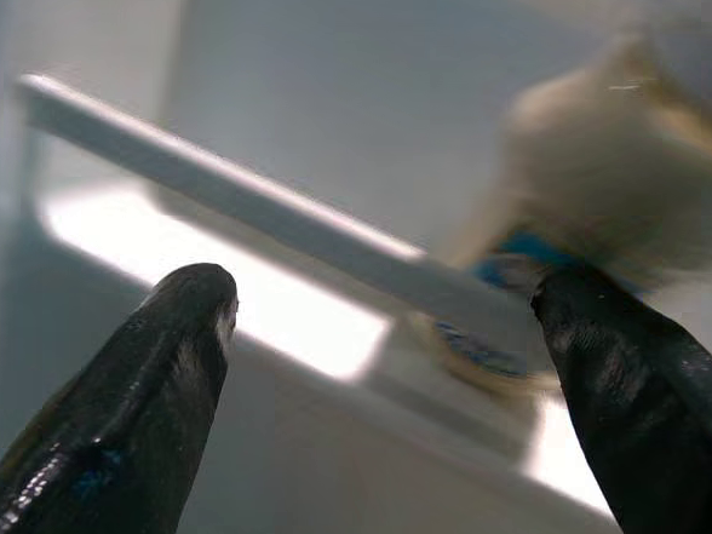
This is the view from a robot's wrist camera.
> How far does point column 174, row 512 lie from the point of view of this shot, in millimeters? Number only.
72
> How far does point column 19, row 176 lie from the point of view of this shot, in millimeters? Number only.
138
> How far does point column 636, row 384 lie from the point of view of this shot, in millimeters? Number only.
69
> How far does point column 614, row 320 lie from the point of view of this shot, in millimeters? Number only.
77
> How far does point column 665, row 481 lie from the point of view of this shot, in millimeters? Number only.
63
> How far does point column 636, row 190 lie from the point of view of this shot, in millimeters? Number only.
85
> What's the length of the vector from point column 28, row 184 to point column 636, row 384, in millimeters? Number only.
158
